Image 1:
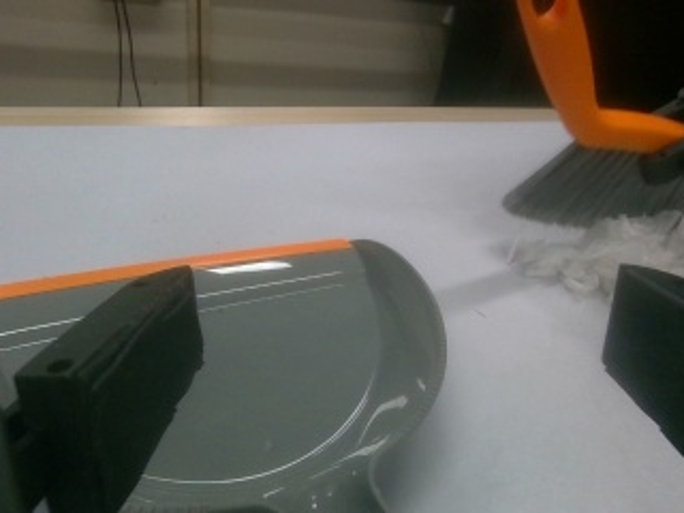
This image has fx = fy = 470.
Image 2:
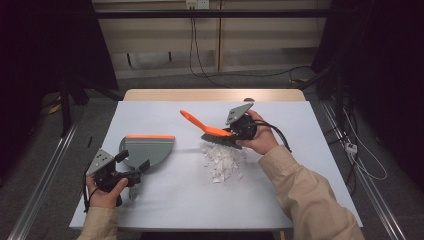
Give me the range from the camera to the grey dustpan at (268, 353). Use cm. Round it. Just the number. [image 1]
20
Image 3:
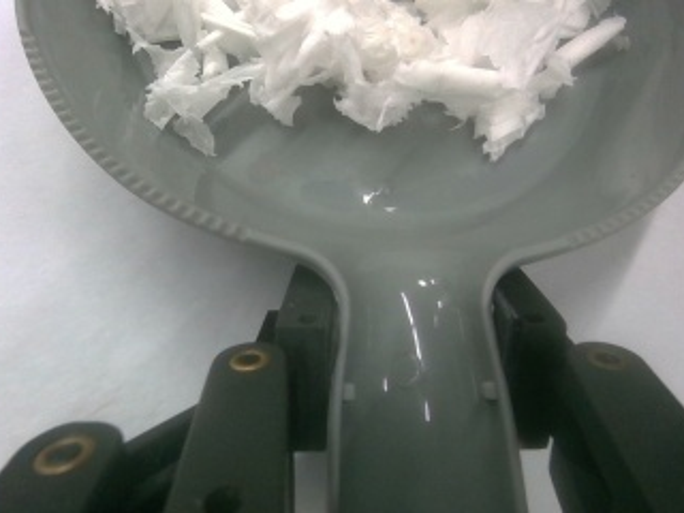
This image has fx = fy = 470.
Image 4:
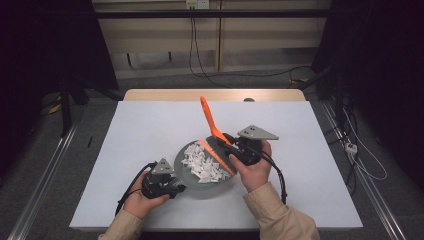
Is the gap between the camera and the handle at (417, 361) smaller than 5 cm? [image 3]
No.
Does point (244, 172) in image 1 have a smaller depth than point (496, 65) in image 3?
No.
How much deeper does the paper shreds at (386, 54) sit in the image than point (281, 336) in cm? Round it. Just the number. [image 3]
6
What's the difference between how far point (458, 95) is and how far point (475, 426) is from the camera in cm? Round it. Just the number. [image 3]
7
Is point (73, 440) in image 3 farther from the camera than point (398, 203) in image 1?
No.
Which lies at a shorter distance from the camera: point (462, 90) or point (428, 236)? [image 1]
point (428, 236)
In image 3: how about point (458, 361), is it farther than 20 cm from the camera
No.
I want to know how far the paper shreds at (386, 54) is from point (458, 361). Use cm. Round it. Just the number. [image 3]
9
